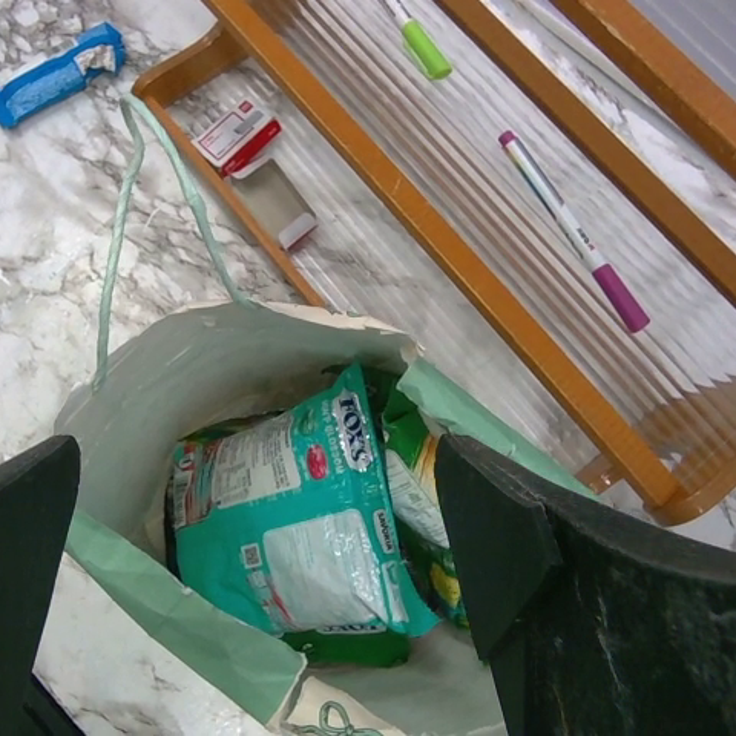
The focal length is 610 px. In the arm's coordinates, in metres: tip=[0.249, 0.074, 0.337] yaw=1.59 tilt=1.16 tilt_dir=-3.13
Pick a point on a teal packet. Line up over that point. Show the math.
Teal packet: at (279, 505)
Going straight down, the gripper lands at: (261, 497)
Offset right in the picture: about 0.010 m
Offset up in the picture: about -0.004 m
Picture right, in the arm's axes = (cos(yaw), sin(yaw)) = (cos(1.59), sin(1.59)) = (-0.019, 1.000)
Picture up, in the arm's axes = (-sin(yaw), cos(yaw)) = (-1.000, -0.019)
Move = offset right * picture right + offset up * picture up = 0.010 * (-0.019, 1.000) + (-0.004) * (-1.000, -0.019) = (0.004, 0.010) m
New position = tip + move = (0.249, 0.074) + (0.004, 0.010) = (0.253, 0.084) m
Length of the move = sqrt(0.004^2 + 0.010^2) = 0.011 m
Already lined up (within 0.02 m)? 0.011 < 0.02, so yes
